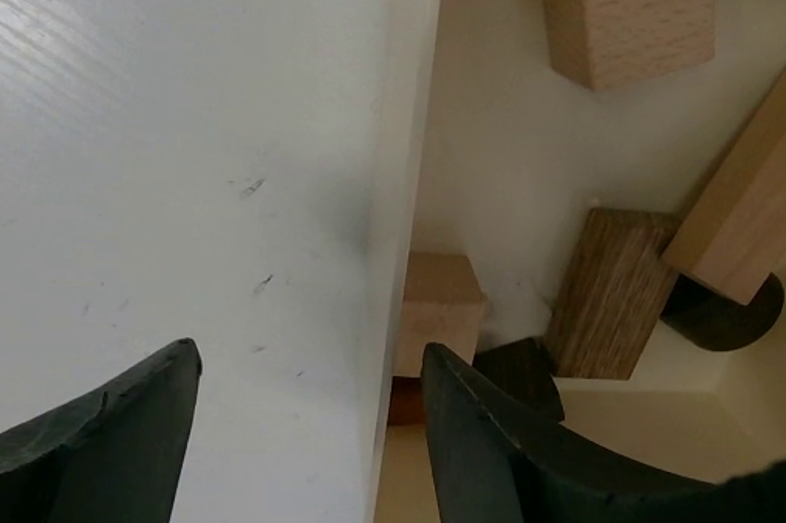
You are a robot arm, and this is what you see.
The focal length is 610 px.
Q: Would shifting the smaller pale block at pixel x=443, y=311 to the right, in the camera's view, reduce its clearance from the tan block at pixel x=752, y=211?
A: Yes
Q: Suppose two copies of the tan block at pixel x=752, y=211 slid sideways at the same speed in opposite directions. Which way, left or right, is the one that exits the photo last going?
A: Left
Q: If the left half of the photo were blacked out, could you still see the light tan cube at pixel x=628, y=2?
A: Yes
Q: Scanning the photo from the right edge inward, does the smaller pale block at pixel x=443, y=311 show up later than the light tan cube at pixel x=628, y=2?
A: Yes
